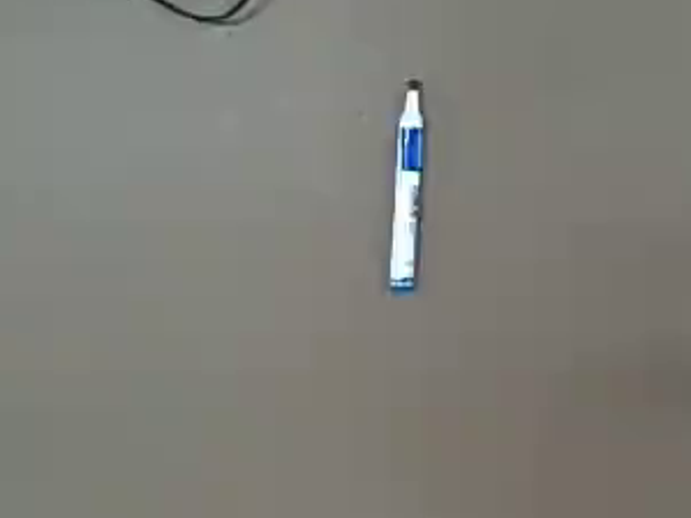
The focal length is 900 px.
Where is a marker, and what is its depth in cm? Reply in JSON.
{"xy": [410, 123], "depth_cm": 58.0}
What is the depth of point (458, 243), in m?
0.596
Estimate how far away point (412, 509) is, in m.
0.630
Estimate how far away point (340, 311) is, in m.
0.607
